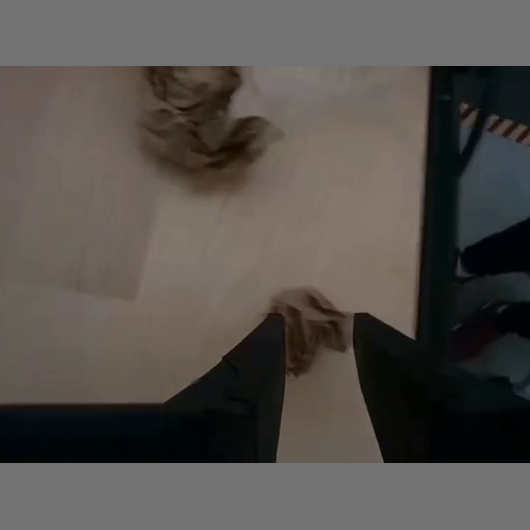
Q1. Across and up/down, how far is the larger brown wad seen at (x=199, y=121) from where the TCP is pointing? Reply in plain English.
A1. 4.3 centimetres left and 6.1 centimetres up to line up with the larger brown wad seen at (x=199, y=121).

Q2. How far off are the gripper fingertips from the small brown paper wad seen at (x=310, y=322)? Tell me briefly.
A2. My estimate: 2.7 centimetres.

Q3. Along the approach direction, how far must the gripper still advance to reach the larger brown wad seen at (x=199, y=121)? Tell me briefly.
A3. About 4.4 centimetres, forward only.

